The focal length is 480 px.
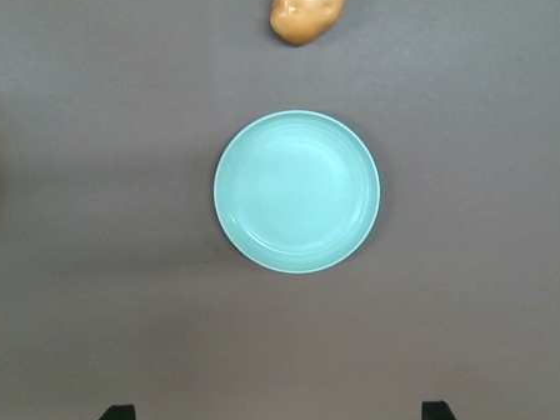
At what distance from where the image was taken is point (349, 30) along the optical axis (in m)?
0.551

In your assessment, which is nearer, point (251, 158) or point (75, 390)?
point (251, 158)

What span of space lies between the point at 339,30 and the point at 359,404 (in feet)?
1.622

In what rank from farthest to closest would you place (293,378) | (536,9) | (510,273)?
(293,378) → (510,273) → (536,9)

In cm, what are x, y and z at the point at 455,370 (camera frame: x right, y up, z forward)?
(24.5, -22.4, 64.6)

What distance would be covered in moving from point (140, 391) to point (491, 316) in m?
0.494

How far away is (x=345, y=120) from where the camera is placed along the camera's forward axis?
574 mm

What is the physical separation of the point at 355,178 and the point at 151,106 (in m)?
0.254

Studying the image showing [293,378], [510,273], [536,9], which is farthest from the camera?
[293,378]

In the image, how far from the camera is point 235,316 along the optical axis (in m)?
0.640

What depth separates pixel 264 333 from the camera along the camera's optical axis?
0.644 m

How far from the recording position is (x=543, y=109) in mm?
560

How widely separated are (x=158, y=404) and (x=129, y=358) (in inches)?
3.18

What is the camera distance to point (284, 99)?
22.53 inches

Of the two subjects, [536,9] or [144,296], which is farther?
[144,296]

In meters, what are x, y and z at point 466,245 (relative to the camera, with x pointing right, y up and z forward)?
(0.241, -0.046, 0.603)

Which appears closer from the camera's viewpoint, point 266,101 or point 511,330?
point 266,101

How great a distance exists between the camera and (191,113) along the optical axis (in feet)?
1.905

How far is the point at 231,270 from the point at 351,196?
181mm

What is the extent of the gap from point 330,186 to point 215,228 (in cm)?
15.3

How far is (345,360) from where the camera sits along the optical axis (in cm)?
64.9

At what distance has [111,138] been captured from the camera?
59.2cm

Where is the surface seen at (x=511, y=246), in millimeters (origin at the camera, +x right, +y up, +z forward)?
(300, -48, 601)
